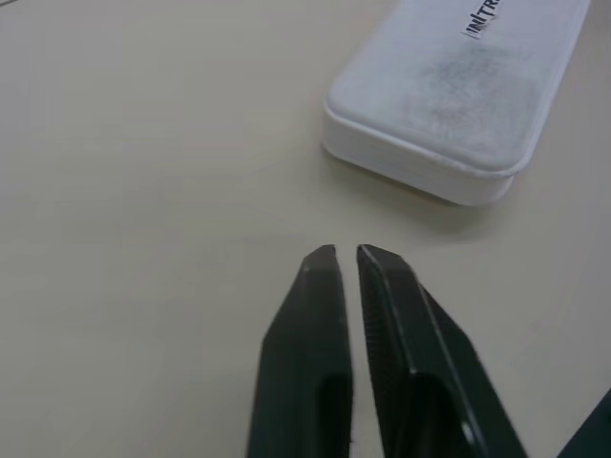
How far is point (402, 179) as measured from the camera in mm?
143

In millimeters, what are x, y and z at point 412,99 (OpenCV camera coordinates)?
(39, -47, 135)

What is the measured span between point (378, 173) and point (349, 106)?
0.094 feet

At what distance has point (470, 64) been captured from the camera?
14.3cm

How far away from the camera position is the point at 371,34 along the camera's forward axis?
0.505ft

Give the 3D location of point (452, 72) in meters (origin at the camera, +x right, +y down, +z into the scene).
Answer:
(0.056, -0.060, 0.141)

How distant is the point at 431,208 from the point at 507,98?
0.156 feet

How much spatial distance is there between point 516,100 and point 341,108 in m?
0.063

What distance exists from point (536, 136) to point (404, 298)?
0.098 metres

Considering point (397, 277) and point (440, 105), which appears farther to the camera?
point (440, 105)

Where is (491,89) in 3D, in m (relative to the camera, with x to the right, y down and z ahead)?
(0.068, -0.052, 0.137)

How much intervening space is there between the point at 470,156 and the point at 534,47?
68 mm

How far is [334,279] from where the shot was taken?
72 millimetres

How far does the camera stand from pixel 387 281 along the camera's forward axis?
71 millimetres

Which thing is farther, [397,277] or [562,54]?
[562,54]

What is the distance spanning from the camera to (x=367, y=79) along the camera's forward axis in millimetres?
140

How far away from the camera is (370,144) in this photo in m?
0.137

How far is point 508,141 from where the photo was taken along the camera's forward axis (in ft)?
0.409

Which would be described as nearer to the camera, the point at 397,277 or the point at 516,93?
the point at 397,277

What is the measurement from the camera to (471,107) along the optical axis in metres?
0.132

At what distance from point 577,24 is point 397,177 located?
0.108 metres
